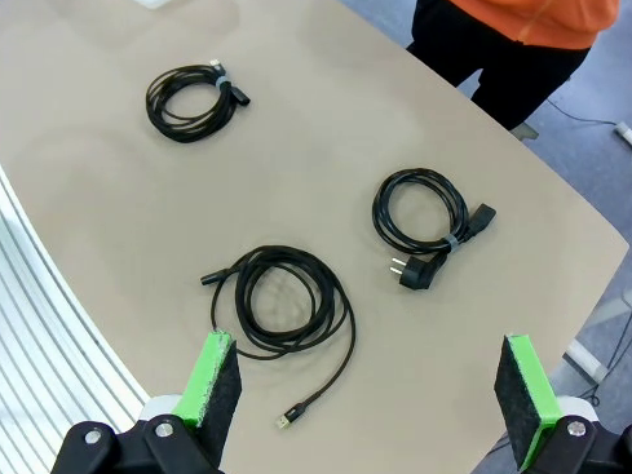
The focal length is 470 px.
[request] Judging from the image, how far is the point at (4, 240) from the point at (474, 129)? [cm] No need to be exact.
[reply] 81 centimetres.
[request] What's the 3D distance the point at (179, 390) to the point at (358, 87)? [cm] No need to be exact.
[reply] 48 centimetres.
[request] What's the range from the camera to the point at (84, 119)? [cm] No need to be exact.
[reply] 64 centimetres.
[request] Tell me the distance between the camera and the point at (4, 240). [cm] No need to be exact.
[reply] 72 centimetres.
